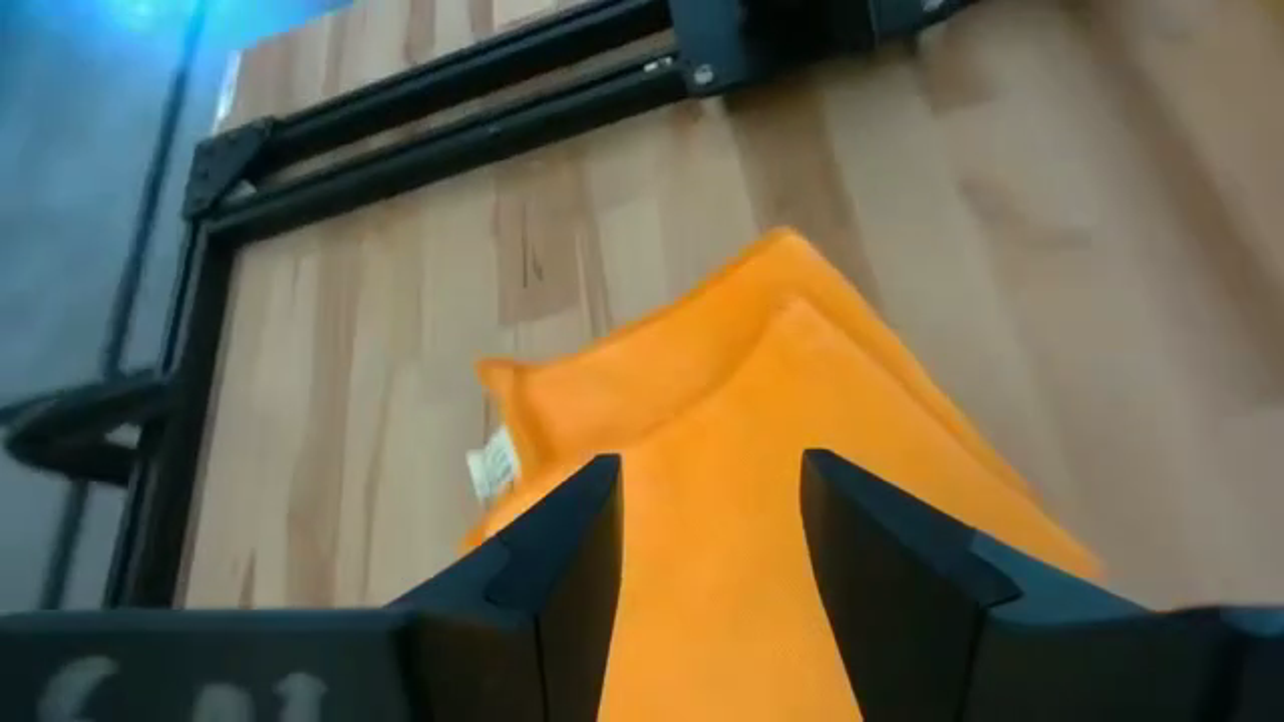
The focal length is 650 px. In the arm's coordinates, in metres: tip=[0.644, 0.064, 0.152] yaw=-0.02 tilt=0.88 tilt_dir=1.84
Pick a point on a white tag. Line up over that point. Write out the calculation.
White tag: at (492, 466)
Where the gripper would land: (811, 599)
Error right in the image ≈ -0.128 m
Error up in the image ≈ 0.058 m
Image right, in the arm's axes = (cos(yaw), sin(yaw)) = (cos(-0.02), sin(-0.02)) = (1.000, -0.020)
Image up, in the arm's axes = (-sin(yaw), cos(yaw)) = (0.020, 1.000)
Move = error right × image right + error up × image up = -0.128 × (1.000, -0.020) + 0.058 × (0.020, 1.000) = (-0.127, 0.061) m
New position = tip + move = (0.644, 0.064) + (-0.127, 0.061) = (0.517, 0.125) m
Distance to move = √((-0.127)² + 0.061²) = 0.141 m
Already lined up (within 0.02 m)? 0.141 ≥ 0.02, so no
